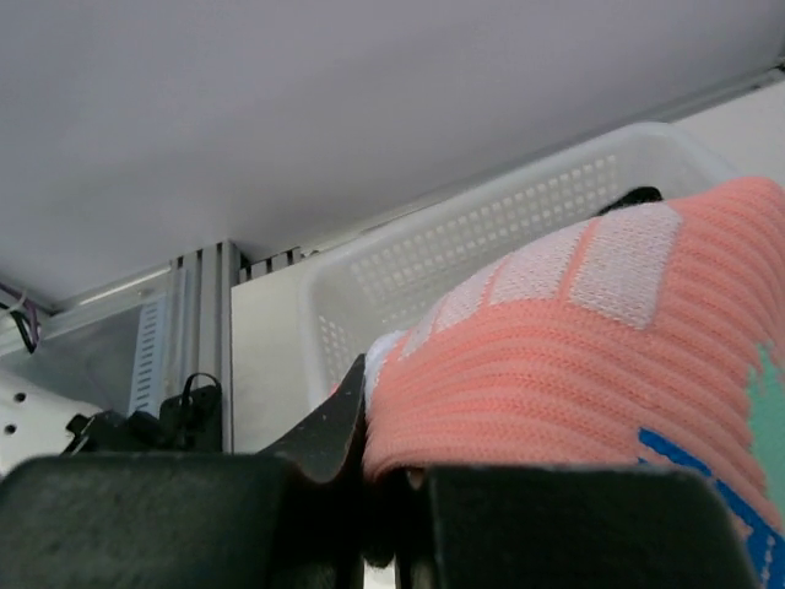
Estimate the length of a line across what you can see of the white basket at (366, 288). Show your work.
True span ≈ 34.3 cm
Edges: (302, 339), (681, 131)
Span in pixels = sqrt((681 - 302)^2 + (339 - 131)^2) = 432 px
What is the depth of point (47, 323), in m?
0.659
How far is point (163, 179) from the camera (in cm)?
54.3
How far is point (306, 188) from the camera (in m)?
0.590
